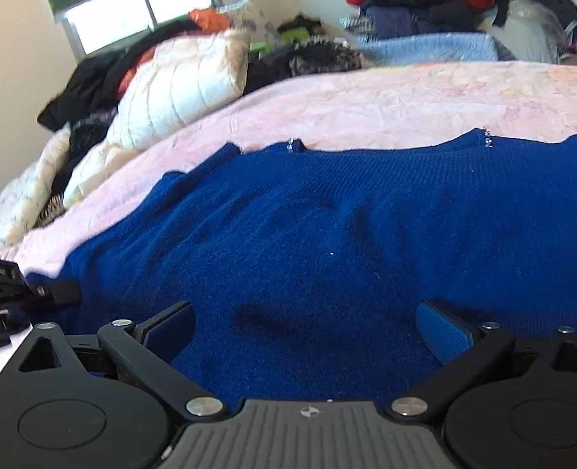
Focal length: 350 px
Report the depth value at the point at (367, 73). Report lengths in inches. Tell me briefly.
Along the camera's viewing axis, the point at (367, 73) is 20.8 inches out.
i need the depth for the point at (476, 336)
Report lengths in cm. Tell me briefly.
The point at (476, 336) has a depth from the camera of 8.2 centimetres.
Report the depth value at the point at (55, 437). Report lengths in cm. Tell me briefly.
The point at (55, 437) has a depth from the camera of 4.2 centimetres.
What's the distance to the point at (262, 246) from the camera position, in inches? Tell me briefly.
In this image, the depth of the point at (262, 246) is roughly 8.3 inches.
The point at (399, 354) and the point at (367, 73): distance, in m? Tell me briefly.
A string stretched from the point at (399, 354) to the point at (367, 73) would measure 0.517 metres.
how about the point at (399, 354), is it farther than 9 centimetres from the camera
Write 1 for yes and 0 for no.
1
